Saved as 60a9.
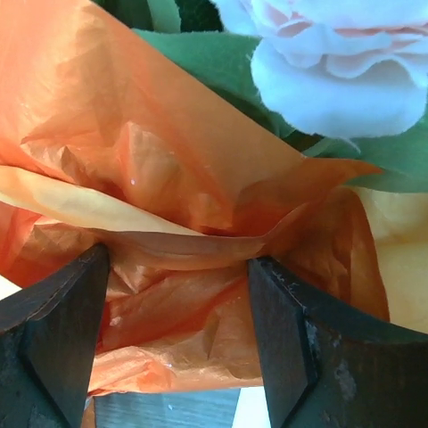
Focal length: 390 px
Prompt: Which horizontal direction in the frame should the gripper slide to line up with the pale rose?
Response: Right

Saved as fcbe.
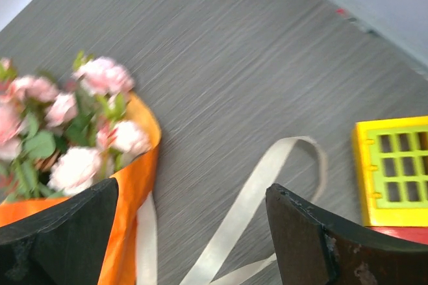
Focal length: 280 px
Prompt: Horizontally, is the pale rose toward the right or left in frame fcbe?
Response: Left

